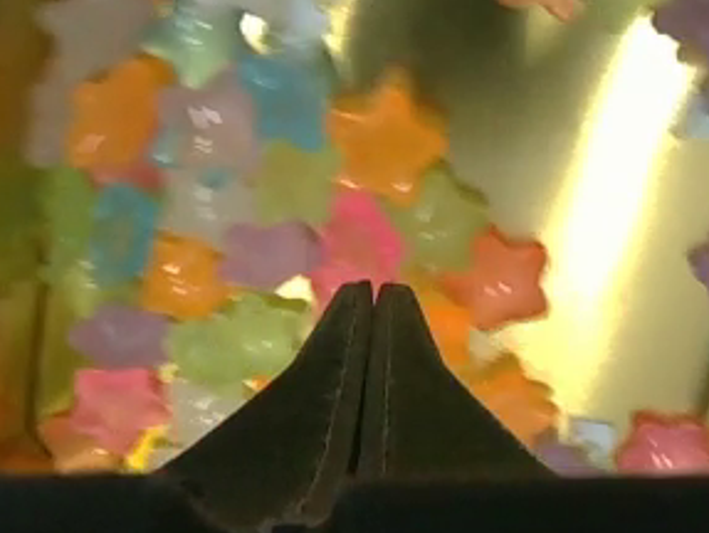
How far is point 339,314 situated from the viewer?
132 mm

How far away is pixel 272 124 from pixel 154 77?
0.076 feet

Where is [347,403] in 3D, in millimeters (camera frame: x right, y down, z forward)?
(-1, 14, 99)

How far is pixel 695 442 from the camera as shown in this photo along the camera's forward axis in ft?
0.673

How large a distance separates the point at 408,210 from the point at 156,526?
0.155 meters

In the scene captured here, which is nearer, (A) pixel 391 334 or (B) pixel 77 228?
(A) pixel 391 334

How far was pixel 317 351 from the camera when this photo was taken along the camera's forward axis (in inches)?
4.57

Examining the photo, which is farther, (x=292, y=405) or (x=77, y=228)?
(x=77, y=228)

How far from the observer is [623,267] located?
0.190m

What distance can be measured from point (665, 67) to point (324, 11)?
63 millimetres

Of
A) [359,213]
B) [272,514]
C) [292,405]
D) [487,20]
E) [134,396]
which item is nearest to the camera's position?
[272,514]

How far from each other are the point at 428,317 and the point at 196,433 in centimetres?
5.9

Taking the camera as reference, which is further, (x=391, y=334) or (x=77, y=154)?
(x=77, y=154)

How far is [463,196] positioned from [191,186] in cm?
5.2

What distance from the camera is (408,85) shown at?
0.587 ft

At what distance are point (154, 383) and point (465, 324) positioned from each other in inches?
2.69

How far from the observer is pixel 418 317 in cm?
13.0

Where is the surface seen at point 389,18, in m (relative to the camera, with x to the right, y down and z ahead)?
(0.006, -0.045, 0.173)

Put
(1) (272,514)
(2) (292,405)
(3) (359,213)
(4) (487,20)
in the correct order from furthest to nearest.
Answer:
(3) (359,213) → (4) (487,20) → (2) (292,405) → (1) (272,514)

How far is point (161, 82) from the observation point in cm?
17.6

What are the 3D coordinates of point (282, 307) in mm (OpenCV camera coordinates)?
(-15, 8, 203)

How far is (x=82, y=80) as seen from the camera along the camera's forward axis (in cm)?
17.3

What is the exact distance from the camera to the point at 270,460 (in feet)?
0.279
